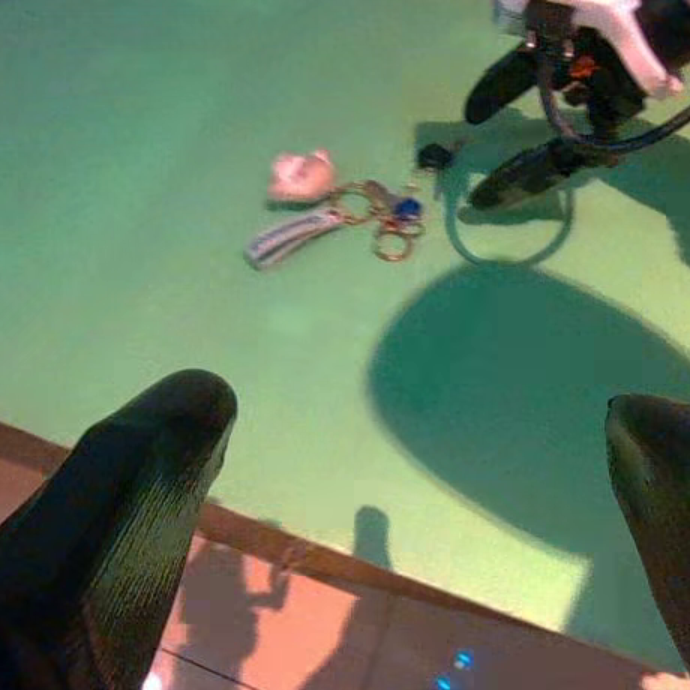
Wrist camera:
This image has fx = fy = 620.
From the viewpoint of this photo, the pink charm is 379 mm away.
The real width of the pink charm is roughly 38 mm.
